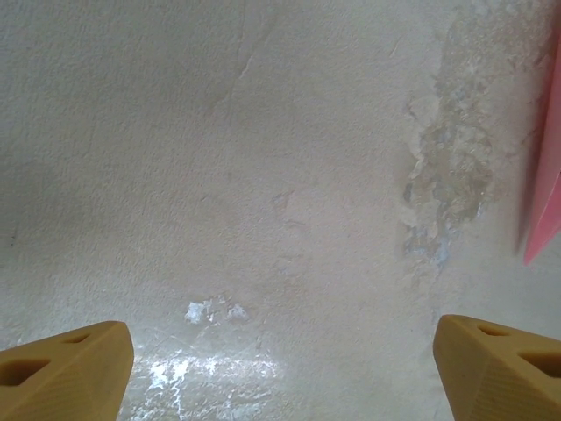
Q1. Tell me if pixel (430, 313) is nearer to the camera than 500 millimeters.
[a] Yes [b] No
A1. [a]

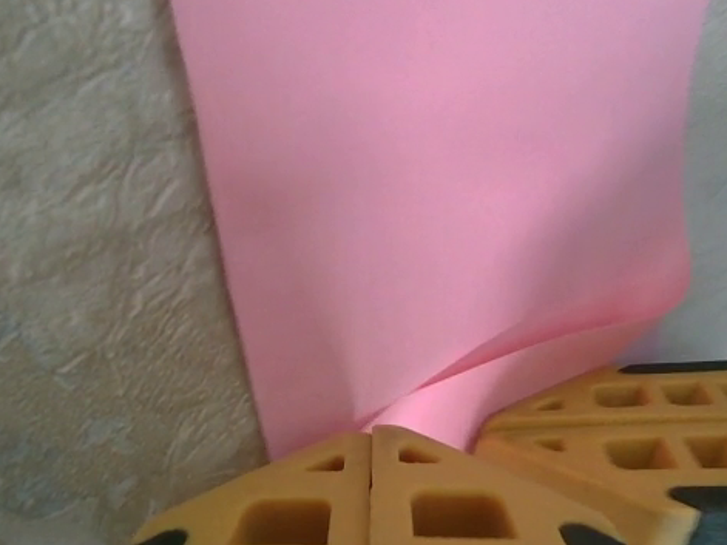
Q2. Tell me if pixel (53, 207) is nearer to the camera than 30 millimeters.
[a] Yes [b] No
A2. [b]

